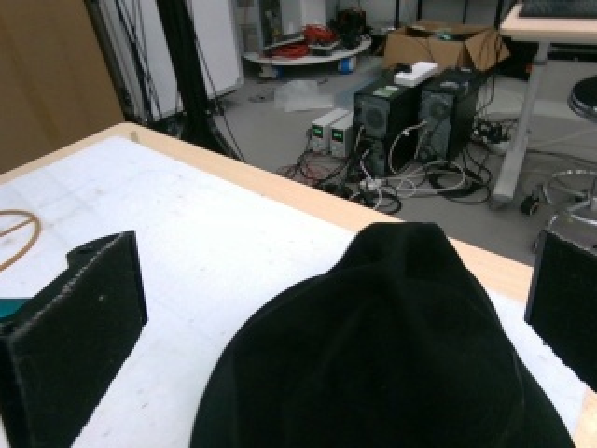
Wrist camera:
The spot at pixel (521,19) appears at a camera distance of 119.1 cm.
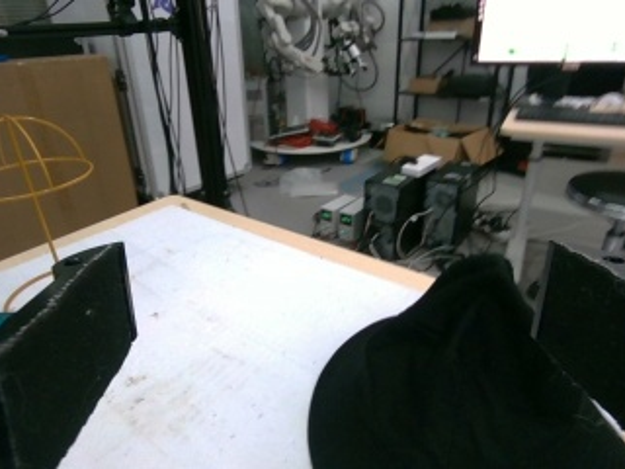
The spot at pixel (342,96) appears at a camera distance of 376.5 cm.
